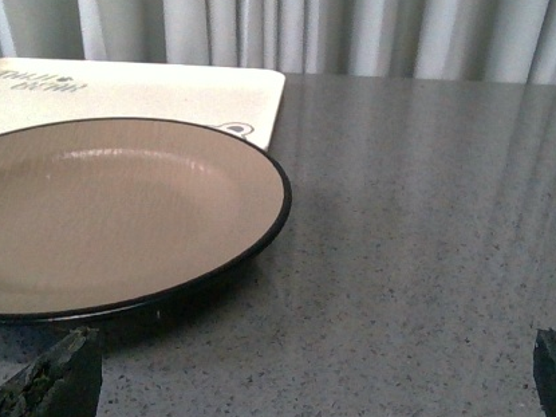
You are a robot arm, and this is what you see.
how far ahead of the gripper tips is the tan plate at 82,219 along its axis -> 20.8 centimeters
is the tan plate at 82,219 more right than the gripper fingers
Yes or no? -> No
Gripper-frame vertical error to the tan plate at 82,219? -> 9.0 centimeters down
